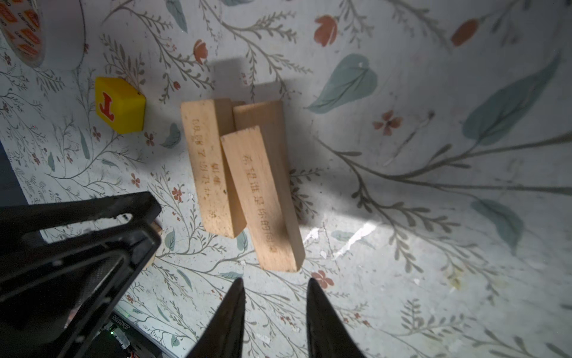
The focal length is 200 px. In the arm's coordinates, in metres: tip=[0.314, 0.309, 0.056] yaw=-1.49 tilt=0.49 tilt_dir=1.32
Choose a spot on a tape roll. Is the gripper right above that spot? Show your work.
Tape roll: pixel (42, 25)
Where the gripper would land: (287, 265)
Error right in the picture ≈ -0.194 m
Error up in the picture ≈ 0.129 m
Picture right, in the arm's axes = (cos(yaw), sin(yaw)) = (cos(-1.49), sin(-1.49)) = (0.081, -0.997)
Picture up, in the arm's axes = (-sin(yaw), cos(yaw)) = (0.997, 0.081)
Move = error right × picture right + error up × picture up = -0.194 × (0.081, -0.997) + 0.129 × (0.997, 0.081) = (0.113, 0.204) m
Goal = tip + move = (0.314, 0.309) + (0.113, 0.204) = (0.427, 0.513) m
Distance to move = √(0.113² + 0.204²) = 0.233 m
Lined up (within 0.02 m)? 0.233 ≥ 0.02, so no
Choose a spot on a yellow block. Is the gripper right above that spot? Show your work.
Yellow block: pixel (120, 102)
Where the gripper would land: (287, 265)
Error right in the picture ≈ -0.134 m
Error up in the picture ≈ 0.079 m
Picture right, in the arm's axes = (cos(yaw), sin(yaw)) = (cos(-1.49), sin(-1.49)) = (0.081, -0.997)
Picture up, in the arm's axes = (-sin(yaw), cos(yaw)) = (0.997, 0.081)
Move = error right × picture right + error up × picture up = -0.134 × (0.081, -0.997) + 0.079 × (0.997, 0.081) = (0.068, 0.140) m
Goal = tip + move = (0.314, 0.309) + (0.068, 0.140) = (0.382, 0.449) m
Distance to move = √(0.068² + 0.140²) = 0.156 m
Lined up (within 0.02 m)? 0.156 ≥ 0.02, so no
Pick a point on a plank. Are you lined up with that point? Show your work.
Plank: pixel (207, 116)
Where the gripper would land: (287, 265)
Error right in the picture ≈ -0.043 m
Error up in the picture ≈ 0.072 m
Picture right, in the arm's axes = (cos(yaw), sin(yaw)) = (cos(-1.49), sin(-1.49)) = (0.081, -0.997)
Picture up, in the arm's axes = (-sin(yaw), cos(yaw)) = (0.997, 0.081)
Move = error right × picture right + error up × picture up = -0.043 × (0.081, -0.997) + 0.072 × (0.997, 0.081) = (0.068, 0.049) m
Goal = tip + move = (0.314, 0.309) + (0.068, 0.049) = (0.382, 0.358) m
Distance to move = √(0.068² + 0.049²) = 0.084 m
Lined up (within 0.02 m)? 0.084 ≥ 0.02, so no
